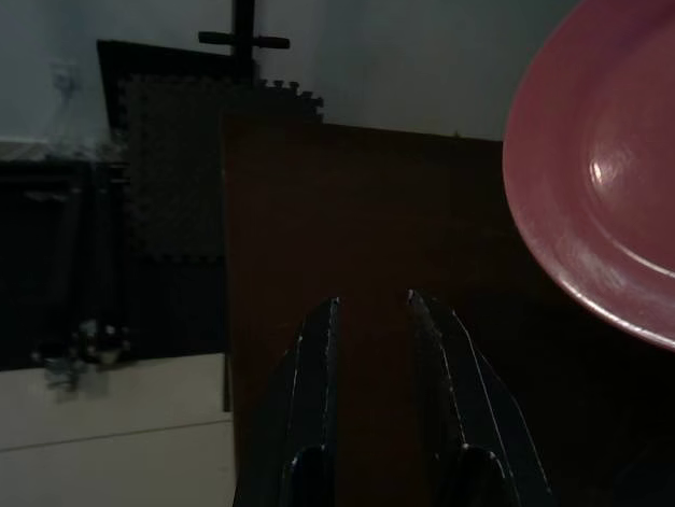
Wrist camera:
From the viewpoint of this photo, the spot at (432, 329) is 9 centimetres away.
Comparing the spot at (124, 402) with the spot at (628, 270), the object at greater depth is the spot at (124, 402).
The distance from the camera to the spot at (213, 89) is 115 centimetres.
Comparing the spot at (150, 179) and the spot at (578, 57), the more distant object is the spot at (150, 179).
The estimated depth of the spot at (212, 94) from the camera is 115 centimetres.
